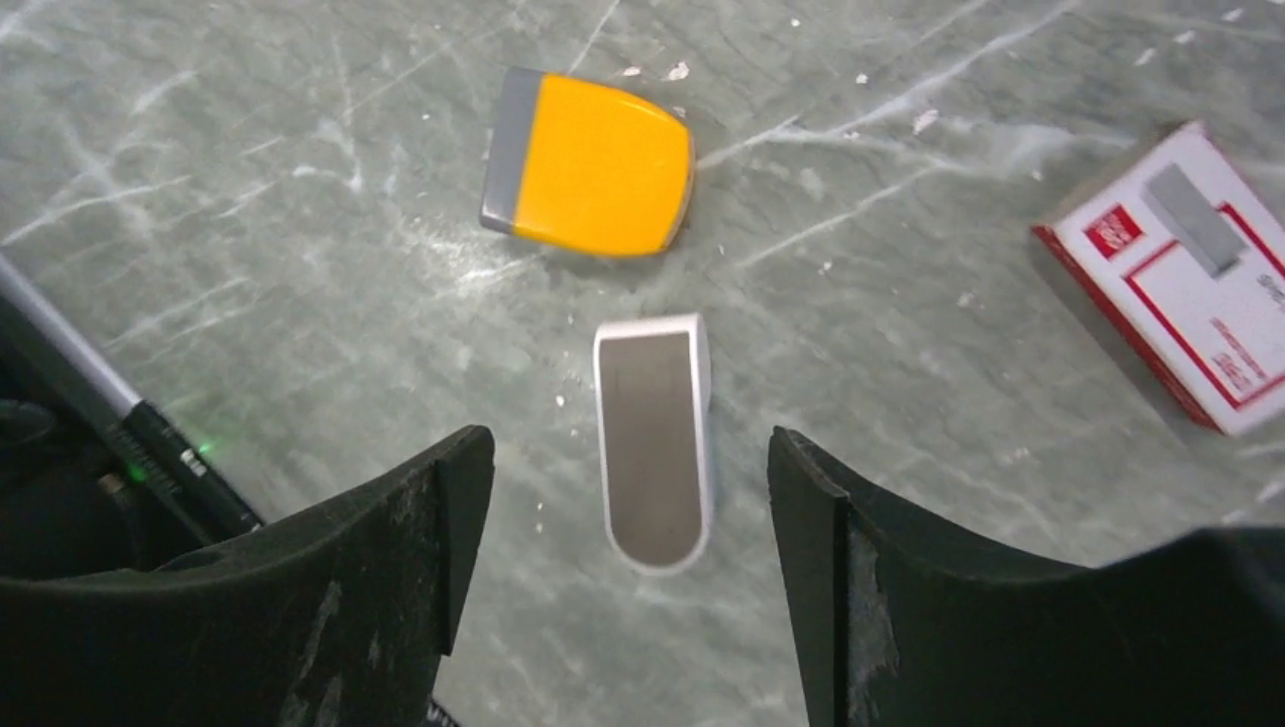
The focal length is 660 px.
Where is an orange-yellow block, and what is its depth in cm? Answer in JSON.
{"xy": [599, 164], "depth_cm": 17.0}
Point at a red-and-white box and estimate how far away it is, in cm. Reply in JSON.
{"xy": [1197, 303], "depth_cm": 15.5}
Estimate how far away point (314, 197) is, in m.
0.21
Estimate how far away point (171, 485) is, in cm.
23.6
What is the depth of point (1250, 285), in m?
0.15
